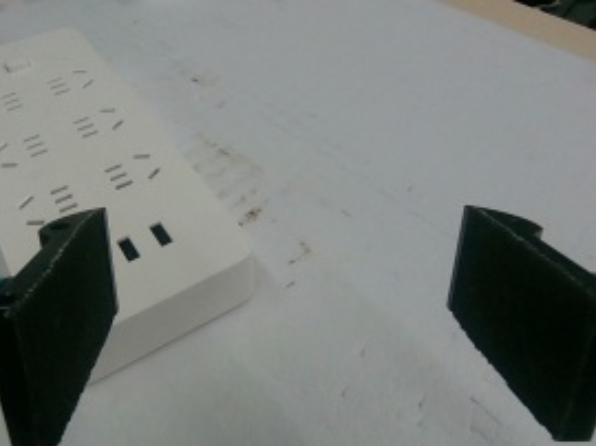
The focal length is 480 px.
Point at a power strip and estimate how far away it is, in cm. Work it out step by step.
Position in the image: (71, 151)
Edge pixels: (3, 251), (162, 128)
Span in pixels = √((162 - 3)² + (251 - 128)²) = 201 px
Real span ≈ 9.2 cm
Depth = focal length × real span / span in pixels = 480 × 9.2 / 201 = 22.0 cm
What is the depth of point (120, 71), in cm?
31.8
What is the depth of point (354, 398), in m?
0.178
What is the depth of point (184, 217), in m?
0.194
